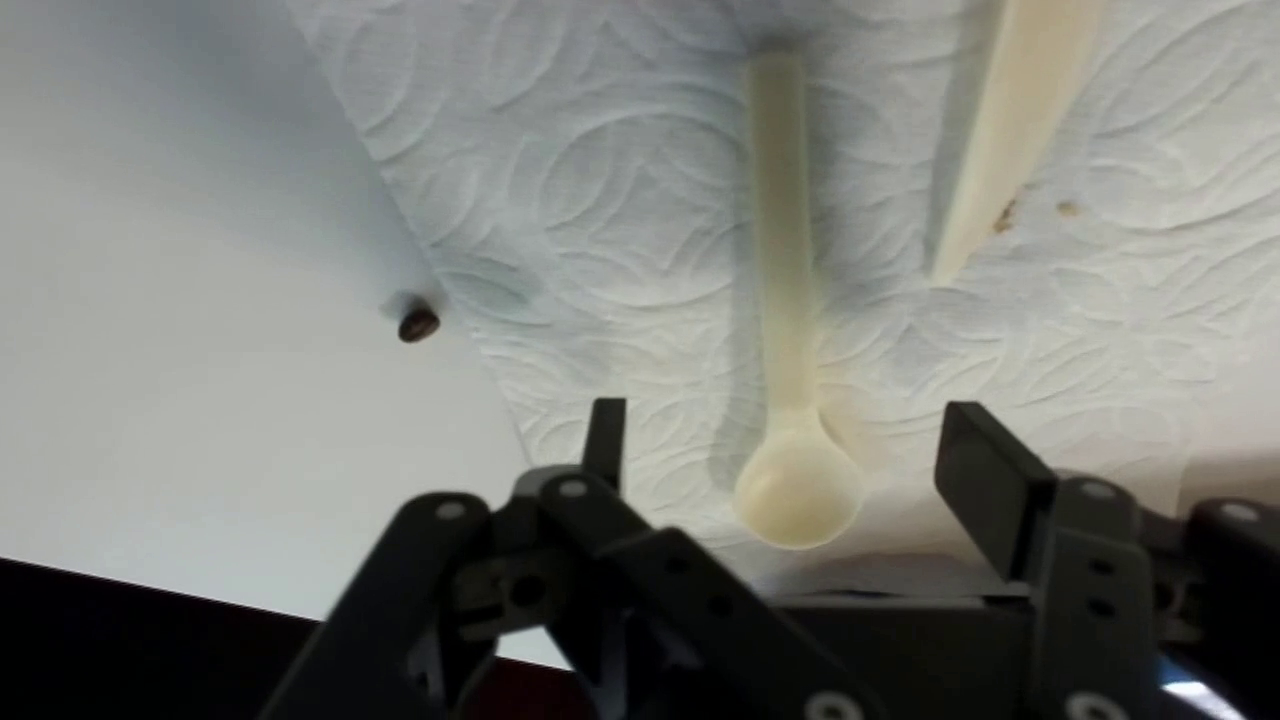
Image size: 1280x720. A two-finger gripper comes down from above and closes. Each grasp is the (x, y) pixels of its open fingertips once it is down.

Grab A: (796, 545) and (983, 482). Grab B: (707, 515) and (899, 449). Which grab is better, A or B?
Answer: B

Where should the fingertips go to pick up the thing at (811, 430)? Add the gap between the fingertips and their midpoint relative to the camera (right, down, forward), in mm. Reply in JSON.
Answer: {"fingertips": [[688, 441], [869, 516]], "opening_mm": 68, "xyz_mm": [39, 33, 205]}

